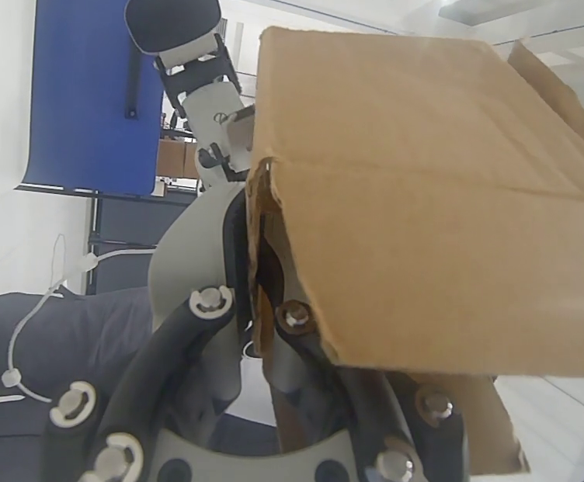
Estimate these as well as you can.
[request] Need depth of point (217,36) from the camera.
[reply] 23.2 cm
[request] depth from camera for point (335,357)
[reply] 7.9 cm
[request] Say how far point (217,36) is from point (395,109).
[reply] 16.6 cm
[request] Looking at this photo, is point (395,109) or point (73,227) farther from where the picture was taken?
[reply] point (73,227)
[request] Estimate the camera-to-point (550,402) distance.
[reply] 456.9 cm
